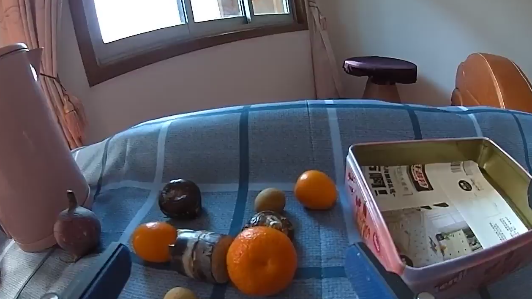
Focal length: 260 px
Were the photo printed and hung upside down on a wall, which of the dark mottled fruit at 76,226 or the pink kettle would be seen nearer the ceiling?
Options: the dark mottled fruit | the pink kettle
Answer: the dark mottled fruit
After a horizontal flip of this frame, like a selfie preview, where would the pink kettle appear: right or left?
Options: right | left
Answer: right
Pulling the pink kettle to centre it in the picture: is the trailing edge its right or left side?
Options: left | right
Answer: left
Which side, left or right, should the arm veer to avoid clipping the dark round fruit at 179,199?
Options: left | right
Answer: right
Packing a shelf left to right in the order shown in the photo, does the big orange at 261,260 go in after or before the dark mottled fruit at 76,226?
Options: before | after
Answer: after
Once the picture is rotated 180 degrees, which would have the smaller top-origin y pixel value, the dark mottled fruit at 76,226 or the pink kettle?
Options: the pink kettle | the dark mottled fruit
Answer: the dark mottled fruit
